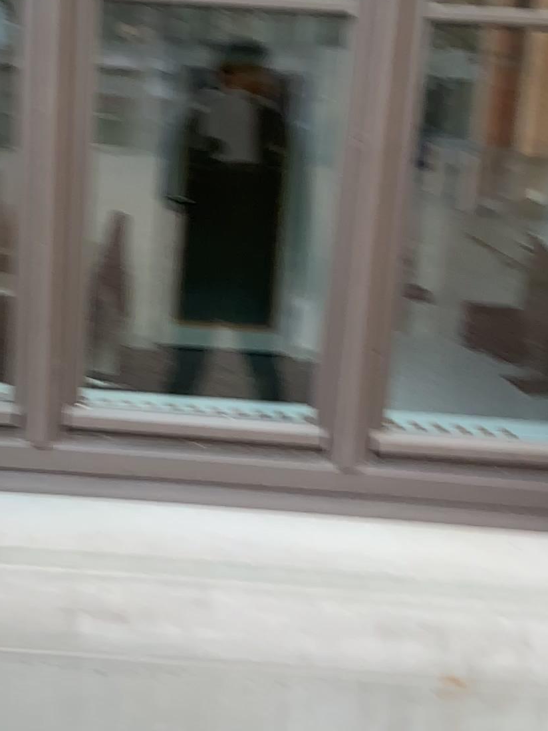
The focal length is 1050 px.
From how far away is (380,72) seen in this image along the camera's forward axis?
180 centimetres

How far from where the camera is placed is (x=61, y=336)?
6.22 ft

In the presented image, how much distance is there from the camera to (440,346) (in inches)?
160

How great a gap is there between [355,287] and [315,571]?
1.63 feet

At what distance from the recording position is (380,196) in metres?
1.84

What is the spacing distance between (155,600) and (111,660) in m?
0.12

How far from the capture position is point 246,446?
1.96m

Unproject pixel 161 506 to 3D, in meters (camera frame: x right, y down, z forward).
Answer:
(-0.20, 0.25, 1.86)

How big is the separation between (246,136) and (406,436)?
0.62 m

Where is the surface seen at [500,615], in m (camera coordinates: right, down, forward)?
(0.37, 0.41, 1.77)

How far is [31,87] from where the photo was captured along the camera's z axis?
1799mm

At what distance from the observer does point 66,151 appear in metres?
1.83

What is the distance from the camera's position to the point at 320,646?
5.63ft

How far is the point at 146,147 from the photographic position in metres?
1.87

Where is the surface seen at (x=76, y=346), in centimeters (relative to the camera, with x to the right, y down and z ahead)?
(-36, -3, 192)

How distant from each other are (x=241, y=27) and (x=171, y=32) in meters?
0.12
